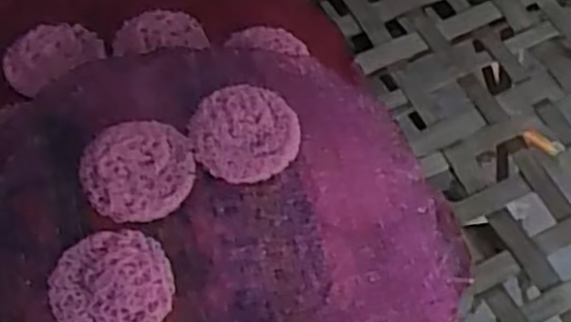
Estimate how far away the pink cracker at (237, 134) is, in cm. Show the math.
Opposite edges: (188, 134), (301, 134)
True size ~ 8.3 cm
Size in pixels = 301 - 188 = 113 px
Focal length ~ 760 px
Depth = focal length * true size / size in pixels = 760 * 8.3 / 113 = 55.8 cm
